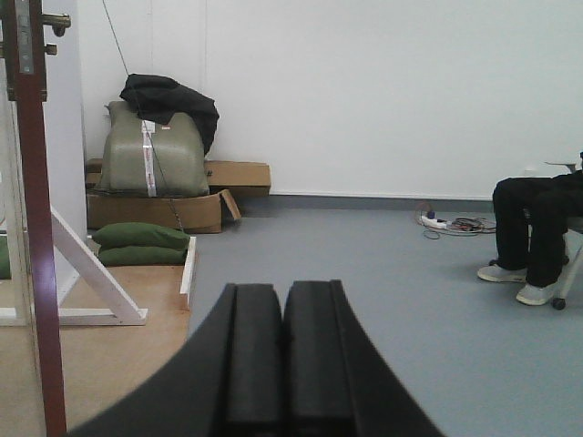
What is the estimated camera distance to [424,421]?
0.074 meters

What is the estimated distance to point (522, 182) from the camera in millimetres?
2314

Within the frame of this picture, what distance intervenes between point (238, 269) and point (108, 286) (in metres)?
0.775

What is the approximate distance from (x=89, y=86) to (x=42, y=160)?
99.59 inches

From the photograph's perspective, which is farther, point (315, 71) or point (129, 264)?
point (315, 71)

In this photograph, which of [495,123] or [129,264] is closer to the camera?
[129,264]

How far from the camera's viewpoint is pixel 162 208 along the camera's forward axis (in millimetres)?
2753

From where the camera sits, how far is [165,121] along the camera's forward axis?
2848 millimetres

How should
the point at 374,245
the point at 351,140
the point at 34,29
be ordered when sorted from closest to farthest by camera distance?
the point at 34,29 → the point at 374,245 → the point at 351,140

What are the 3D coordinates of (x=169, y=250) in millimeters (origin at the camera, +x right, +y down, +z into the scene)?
(-578, 271, 2345)

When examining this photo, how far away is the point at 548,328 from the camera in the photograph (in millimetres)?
2044

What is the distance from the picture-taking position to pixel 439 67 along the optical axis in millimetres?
3343

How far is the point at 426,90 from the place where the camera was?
11.088ft

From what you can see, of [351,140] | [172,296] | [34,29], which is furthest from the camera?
[351,140]

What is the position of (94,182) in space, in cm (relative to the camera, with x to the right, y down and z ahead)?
(-121.6, -10.5, 295.5)

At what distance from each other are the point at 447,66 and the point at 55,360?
322.5 centimetres

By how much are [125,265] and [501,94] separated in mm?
2945

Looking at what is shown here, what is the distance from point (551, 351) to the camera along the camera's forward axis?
186.0cm

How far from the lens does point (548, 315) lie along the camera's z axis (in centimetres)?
216.0

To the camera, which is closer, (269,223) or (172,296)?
(172,296)

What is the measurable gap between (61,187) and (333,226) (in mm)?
1804

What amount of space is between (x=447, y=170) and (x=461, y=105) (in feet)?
1.679

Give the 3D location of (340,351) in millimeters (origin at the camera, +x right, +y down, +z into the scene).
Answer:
(11, 30, 87)
